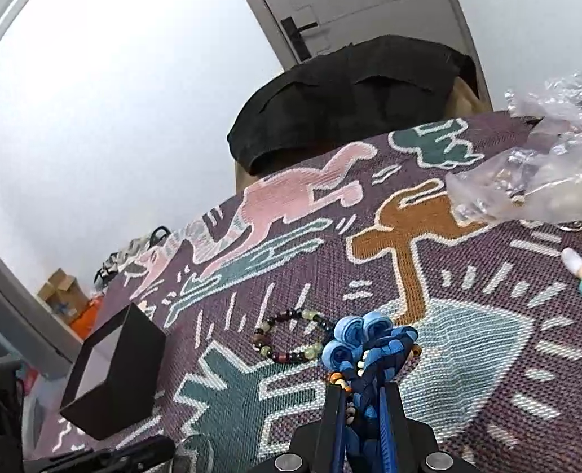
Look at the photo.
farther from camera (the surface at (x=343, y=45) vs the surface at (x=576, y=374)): The surface at (x=343, y=45).
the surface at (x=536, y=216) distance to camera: 18.0 centimetres.
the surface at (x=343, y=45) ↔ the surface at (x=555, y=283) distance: 158.5 centimetres.
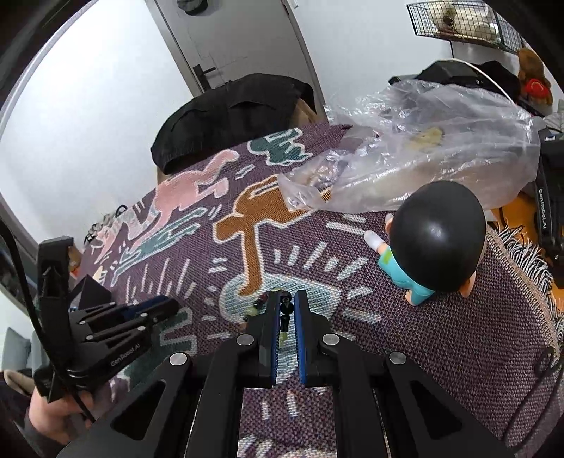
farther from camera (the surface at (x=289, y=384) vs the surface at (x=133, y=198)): The surface at (x=133, y=198).
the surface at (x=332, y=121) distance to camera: 25.8 centimetres.
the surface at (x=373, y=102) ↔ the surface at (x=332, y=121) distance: 6.6 centimetres.
